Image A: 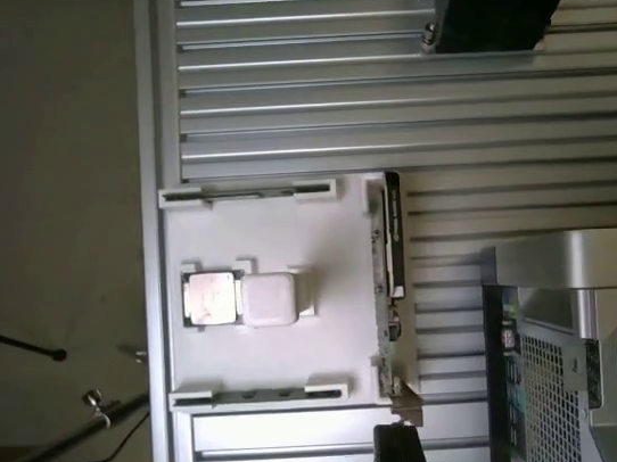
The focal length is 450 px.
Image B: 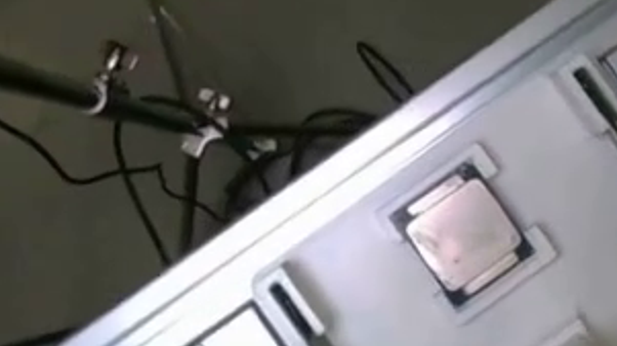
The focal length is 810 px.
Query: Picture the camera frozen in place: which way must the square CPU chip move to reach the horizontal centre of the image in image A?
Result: Right.
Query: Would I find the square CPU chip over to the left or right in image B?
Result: Right.
